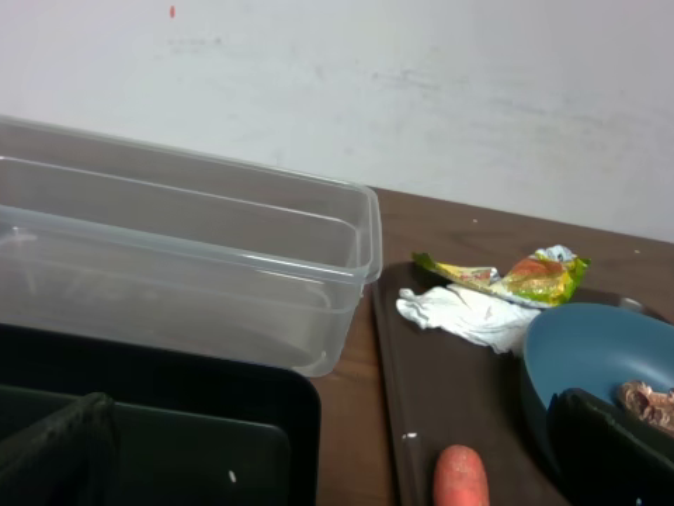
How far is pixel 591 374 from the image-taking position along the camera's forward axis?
1.179 feet

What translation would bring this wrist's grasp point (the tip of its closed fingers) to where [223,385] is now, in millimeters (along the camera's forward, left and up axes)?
(170, 65, -43)

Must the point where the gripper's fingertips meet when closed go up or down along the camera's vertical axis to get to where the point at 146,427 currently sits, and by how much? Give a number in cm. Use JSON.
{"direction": "down", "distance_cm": 6.6}

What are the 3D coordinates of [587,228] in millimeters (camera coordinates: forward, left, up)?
(645, -356, 35)

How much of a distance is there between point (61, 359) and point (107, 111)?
0.43 metres

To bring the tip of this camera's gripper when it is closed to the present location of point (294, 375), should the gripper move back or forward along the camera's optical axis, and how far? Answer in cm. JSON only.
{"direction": "forward", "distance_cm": 16.2}

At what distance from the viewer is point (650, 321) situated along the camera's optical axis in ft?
1.20

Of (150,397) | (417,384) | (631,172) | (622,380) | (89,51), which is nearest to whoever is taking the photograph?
(150,397)

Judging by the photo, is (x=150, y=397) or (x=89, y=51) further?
(x=89, y=51)

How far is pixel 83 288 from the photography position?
28.1cm

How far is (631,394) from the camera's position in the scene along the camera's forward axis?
1.083ft

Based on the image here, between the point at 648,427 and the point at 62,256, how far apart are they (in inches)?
11.33

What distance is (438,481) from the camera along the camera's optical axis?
243 millimetres

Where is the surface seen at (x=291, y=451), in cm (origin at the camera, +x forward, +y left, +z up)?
(26.3, 2.7, -11.5)

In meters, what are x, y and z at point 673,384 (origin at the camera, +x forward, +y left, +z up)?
(0.354, -0.264, -0.103)

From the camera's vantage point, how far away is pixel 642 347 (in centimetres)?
36.6

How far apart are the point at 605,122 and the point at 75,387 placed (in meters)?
0.63

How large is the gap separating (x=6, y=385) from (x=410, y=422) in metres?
0.25

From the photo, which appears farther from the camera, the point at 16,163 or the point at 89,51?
the point at 89,51

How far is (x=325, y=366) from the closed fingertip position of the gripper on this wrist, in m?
0.23

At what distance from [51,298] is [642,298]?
568 mm

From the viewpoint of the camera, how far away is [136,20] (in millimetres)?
529

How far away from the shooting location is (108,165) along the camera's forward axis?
1.227ft

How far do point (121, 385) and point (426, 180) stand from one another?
46.7 centimetres

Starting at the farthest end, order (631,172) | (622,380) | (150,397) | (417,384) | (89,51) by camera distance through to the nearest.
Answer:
(631,172) > (89,51) > (622,380) > (417,384) > (150,397)

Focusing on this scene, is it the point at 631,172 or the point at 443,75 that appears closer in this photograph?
the point at 443,75

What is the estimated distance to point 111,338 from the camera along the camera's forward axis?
0.31 meters
